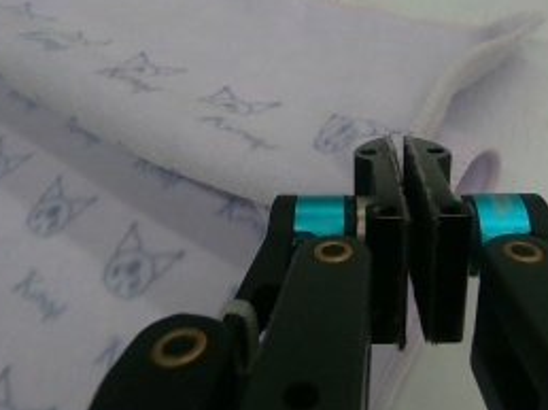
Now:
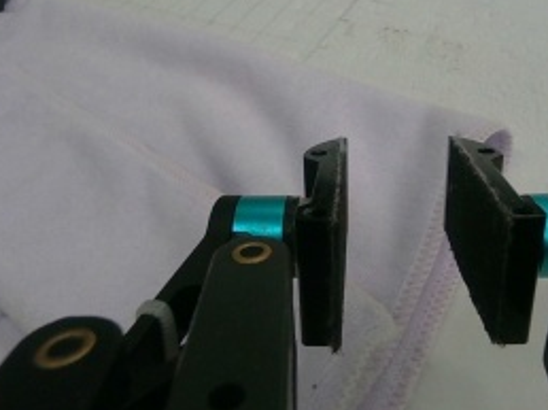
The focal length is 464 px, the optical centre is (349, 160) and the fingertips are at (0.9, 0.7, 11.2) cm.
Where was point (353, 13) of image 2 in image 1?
[335, 14]
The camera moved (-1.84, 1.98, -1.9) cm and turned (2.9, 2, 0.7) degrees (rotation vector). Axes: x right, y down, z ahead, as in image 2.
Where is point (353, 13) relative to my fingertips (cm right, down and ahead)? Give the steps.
Same point in image 1: (335, 14)
Lens distortion: small
Corrected for the turn = (335, 14) rotated by (-2.9, -2, -0.7) degrees = (317, 39)
Parallax in x = 317 - 353 = -36 px
Pixels from centre = 317 - 349 = -32 px
Depth = (focal length * move right - pixels from centre * move ahead) / parallax = (464 * (-1.84) - (-32) * (-1.9)) / (-36) = (-853.76 - 60.8) / (-36) = -914.56 / (-36) = 25.4 cm
Right of the camera = (x - centre x) * depth / focal length = (353 - 349) * 25.4 / 464 = 0.2 cm
Down from the camera = (y - centre y) * depth / focal length = (13 - 160) * 25.4 / 464 = -8.0 cm
From the fingertips = (right, down, depth) - fingertips = (0.2, -8.0, 25.4) - (0.9, 0.7, 11.2) = (-0.7, -8.7, 14.2) cm
Between the fingers? no
